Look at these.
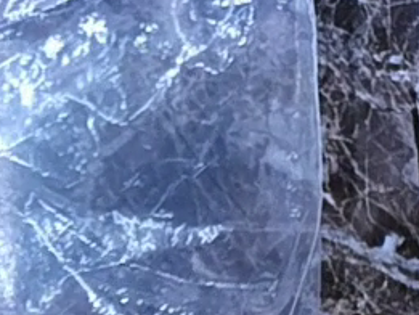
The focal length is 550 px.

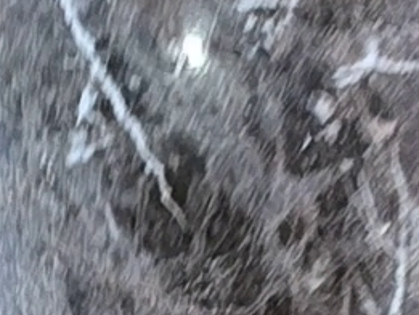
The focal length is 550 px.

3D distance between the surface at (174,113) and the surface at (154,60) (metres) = 0.033
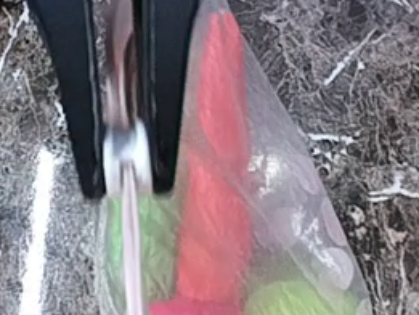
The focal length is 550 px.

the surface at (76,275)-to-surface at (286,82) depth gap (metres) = 0.071
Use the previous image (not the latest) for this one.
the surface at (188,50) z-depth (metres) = 0.306
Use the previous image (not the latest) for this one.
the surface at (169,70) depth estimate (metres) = 0.303
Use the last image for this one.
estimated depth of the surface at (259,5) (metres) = 0.525
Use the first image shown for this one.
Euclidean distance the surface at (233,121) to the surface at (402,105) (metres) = 0.041
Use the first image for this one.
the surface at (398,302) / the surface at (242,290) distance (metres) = 0.039
